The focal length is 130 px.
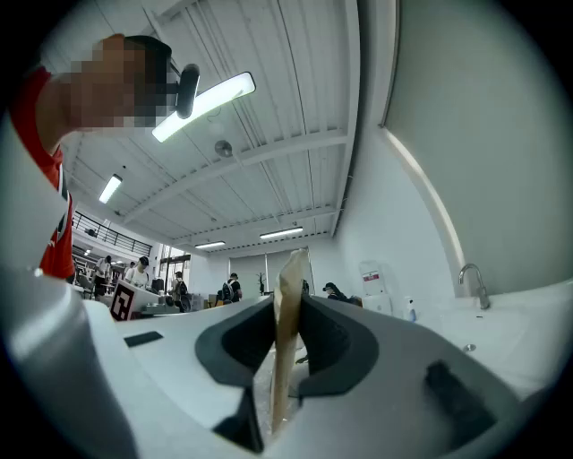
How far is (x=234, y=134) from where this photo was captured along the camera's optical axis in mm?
1511

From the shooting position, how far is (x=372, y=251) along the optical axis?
1906 mm

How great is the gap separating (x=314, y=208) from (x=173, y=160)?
315.9 cm

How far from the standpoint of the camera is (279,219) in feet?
11.771

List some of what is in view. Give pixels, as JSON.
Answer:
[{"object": "packet", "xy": [288, 305]}]

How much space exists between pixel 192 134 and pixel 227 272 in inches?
202.12

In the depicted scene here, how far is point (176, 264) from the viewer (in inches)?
222.66

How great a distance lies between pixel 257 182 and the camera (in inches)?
95.37

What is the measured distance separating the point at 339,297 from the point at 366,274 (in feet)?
3.204

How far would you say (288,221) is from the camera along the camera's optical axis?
139.38 inches

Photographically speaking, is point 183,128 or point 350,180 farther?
point 350,180

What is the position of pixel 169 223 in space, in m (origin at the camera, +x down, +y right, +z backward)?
(-0.188, -3.500, -3.270)

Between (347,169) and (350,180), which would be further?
(350,180)

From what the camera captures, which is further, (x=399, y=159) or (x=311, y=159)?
(x=311, y=159)

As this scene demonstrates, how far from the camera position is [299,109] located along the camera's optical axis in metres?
1.327

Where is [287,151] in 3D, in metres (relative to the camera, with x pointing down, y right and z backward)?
(-1.061, 0.004, -1.689)

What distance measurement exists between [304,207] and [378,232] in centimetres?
200.9

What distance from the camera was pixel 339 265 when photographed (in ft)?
15.136
